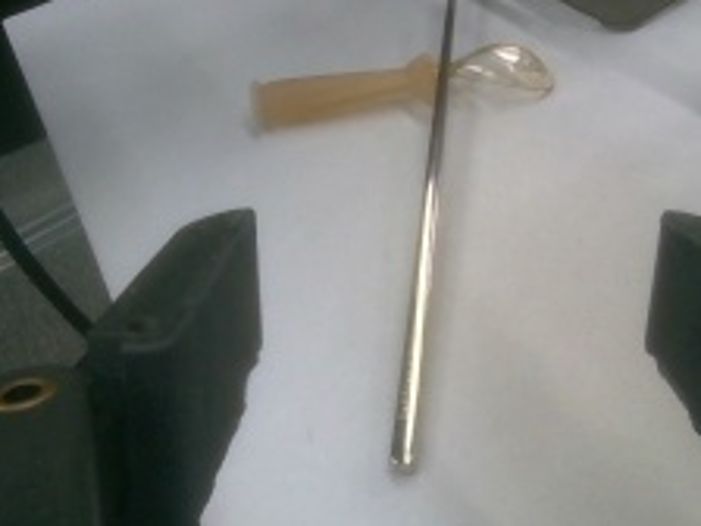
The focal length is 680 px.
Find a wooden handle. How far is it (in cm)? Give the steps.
Location: (305, 98)
Edge pixels: (253, 107), (433, 78)
Size in pixels = sqrt((433 - 253)**2 + (107 - 78)**2) = 182 px
Physical size ~ 7.8 cm
Depth = focal length * physical size / size in pixels = 680 * 7.8 / 182 = 29.1 cm
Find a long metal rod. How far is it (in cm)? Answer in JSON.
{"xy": [411, 377], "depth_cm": 20.2}
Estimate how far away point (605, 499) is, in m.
0.170
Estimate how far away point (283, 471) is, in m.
0.191
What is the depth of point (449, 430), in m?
0.190
